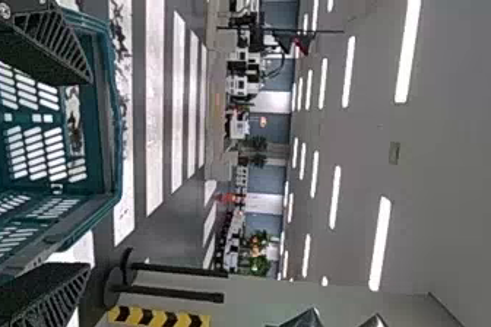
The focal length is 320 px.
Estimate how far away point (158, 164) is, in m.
3.473
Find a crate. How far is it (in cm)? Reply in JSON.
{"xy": [34, 171], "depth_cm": 40.0}
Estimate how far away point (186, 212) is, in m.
5.053
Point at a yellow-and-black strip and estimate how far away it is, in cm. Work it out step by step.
Location: (190, 324)
Endpoints: (108, 312), (210, 326)
Apparent span = sqrt((210 - 108)**2 + (326 - 312)**2) = 103 px
Real span ~ 79.7 cm
Distance from the camera = focal length * real span / apparent span = 320 * 79.7 / 103 = 247.6 cm
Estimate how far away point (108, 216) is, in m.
2.361
